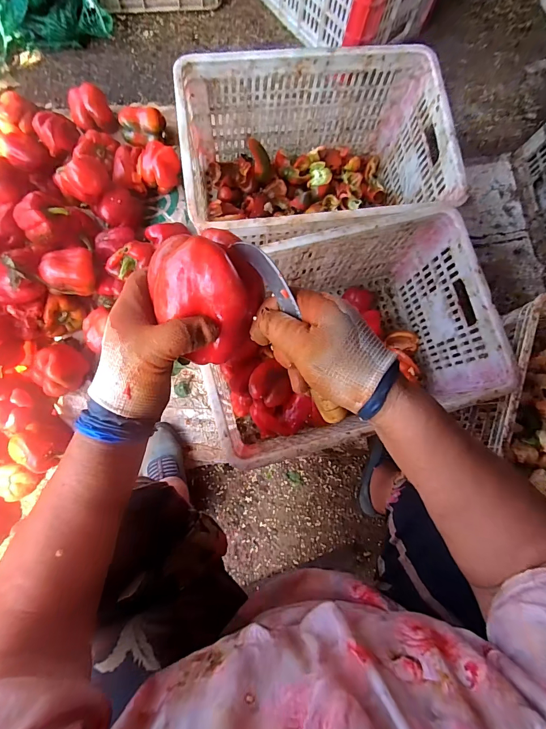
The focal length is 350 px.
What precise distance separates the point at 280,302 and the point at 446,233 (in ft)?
1.744

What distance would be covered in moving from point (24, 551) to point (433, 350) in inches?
31.10

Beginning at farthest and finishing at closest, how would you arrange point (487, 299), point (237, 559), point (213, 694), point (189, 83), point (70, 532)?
point (237, 559) > point (189, 83) > point (487, 299) > point (70, 532) > point (213, 694)

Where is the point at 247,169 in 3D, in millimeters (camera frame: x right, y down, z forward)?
(-63, -483, 874)

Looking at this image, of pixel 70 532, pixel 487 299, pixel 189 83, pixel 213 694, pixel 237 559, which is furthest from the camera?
pixel 237 559

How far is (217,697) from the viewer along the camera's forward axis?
22.8 centimetres

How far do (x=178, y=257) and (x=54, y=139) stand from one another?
0.829m

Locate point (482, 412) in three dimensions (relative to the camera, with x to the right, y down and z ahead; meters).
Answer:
(0.400, 0.091, 0.672)

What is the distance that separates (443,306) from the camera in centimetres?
72.5

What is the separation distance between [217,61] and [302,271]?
1.369 feet

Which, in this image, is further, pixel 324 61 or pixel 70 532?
pixel 324 61

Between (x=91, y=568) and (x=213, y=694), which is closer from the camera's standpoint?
(x=213, y=694)

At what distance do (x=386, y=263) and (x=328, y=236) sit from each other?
275 millimetres

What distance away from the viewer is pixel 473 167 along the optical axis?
1.011m

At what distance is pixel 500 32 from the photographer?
1060 millimetres

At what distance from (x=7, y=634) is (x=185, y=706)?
127mm

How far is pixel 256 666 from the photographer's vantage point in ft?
0.817

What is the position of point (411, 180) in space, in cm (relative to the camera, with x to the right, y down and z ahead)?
(31.7, -42.1, 80.5)

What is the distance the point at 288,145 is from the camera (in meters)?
0.888

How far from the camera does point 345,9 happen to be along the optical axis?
872 millimetres

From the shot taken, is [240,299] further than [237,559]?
No

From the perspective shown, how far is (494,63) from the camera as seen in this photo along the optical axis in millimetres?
1026

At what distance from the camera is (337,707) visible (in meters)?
0.195
